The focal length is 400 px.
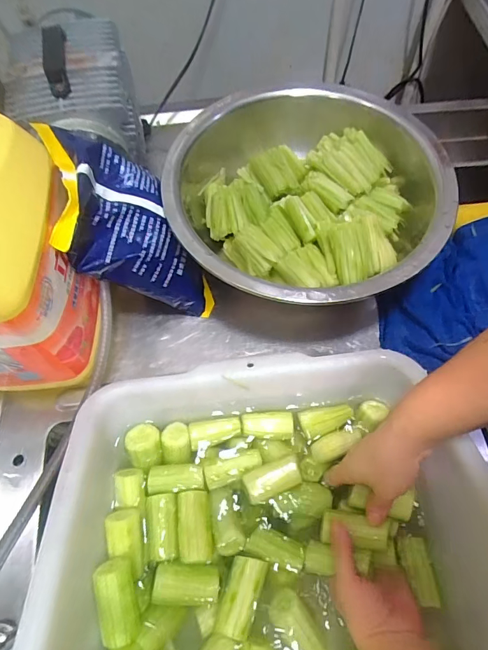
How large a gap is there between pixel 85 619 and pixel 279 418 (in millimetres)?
269

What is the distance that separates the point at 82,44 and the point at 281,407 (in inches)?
20.09

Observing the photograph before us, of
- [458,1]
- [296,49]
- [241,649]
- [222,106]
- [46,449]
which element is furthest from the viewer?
[296,49]

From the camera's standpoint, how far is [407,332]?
19.22 inches

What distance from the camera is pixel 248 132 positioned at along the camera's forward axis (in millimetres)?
607

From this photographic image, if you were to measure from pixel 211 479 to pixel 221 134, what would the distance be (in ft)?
1.59

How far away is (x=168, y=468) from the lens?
0.45m

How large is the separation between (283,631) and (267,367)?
0.25 m

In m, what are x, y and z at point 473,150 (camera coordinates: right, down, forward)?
(0.380, -0.289, 0.667)

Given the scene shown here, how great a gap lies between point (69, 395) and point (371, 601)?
37.5 centimetres

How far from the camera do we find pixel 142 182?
1.523 feet

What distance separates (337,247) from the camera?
46.3cm

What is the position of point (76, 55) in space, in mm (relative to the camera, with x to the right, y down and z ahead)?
(-206, -332, 495)

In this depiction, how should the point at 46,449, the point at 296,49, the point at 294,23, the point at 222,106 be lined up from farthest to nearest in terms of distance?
the point at 296,49 > the point at 294,23 > the point at 222,106 > the point at 46,449

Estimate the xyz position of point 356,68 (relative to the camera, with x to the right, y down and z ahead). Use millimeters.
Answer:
(222, -508, 797)

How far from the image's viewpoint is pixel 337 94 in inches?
21.62

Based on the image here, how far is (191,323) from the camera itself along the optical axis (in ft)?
1.67

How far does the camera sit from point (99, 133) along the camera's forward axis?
0.47 metres

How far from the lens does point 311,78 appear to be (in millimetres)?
1111

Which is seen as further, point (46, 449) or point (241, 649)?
point (46, 449)

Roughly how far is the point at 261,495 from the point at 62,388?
0.840 ft

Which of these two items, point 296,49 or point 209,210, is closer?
point 209,210

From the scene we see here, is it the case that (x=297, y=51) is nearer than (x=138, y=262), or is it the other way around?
(x=138, y=262)
